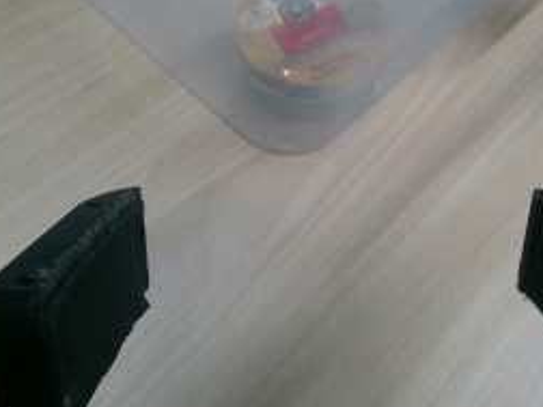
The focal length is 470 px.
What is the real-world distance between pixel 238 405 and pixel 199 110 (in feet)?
0.419

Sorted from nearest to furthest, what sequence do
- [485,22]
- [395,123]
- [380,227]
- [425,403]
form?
[425,403], [380,227], [395,123], [485,22]

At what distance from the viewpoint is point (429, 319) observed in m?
0.176

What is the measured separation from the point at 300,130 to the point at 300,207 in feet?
0.127

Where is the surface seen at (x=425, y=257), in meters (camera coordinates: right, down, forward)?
(0.062, 0.022, 0.186)

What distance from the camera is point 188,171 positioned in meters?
0.205

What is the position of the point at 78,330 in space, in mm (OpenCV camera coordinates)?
(-29, 19, 73)

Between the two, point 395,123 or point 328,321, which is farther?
point 395,123

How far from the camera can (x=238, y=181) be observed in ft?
0.664

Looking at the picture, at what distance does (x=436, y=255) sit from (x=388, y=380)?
0.052 metres

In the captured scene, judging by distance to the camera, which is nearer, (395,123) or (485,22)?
(395,123)

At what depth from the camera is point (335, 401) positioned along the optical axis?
16.5 cm

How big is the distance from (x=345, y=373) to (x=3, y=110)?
0.192 m

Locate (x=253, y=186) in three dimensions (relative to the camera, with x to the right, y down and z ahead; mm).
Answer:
(-8, -8, 202)

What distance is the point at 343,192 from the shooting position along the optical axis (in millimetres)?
199

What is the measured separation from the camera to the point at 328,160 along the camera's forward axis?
0.206 metres

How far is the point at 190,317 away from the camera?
17.8 centimetres

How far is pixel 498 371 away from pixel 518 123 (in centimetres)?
11.4

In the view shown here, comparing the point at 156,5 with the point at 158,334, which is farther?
the point at 156,5

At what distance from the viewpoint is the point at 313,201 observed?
0.198m

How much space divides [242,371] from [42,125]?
14.3 centimetres

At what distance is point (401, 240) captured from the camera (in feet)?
0.622

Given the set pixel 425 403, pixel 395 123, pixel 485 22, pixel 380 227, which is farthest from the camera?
pixel 485 22
